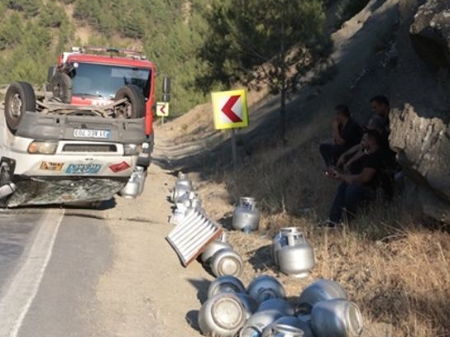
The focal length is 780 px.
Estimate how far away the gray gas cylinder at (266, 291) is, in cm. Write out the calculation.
Endpoints: (247, 289), (284, 289)
Real span: about 36.0 cm
Apparent span = 284 - 247 = 37 px
Distance from the camera = focal length * real span / apparent span = 780 * 36.0 / 37 = 758.9 cm
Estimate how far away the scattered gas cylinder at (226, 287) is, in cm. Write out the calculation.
Endpoints: (206, 292), (245, 288)
Real span: about 38.4 cm
Apparent span = sqrt((245 - 206)^2 + (292 - 288)^2) = 39 px
Distance from the camera = focal length * real span / apparent span = 780 * 38.4 / 39 = 768.0 cm
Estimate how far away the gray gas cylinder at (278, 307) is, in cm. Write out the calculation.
Endpoints: (258, 306), (293, 310)
Real span: about 31.1 cm
Apparent span = sqrt((293 - 258)^2 + (310 - 306)^2) = 35 px
Distance from the camera = focal length * real span / apparent span = 780 * 31.1 / 35 = 693.1 cm
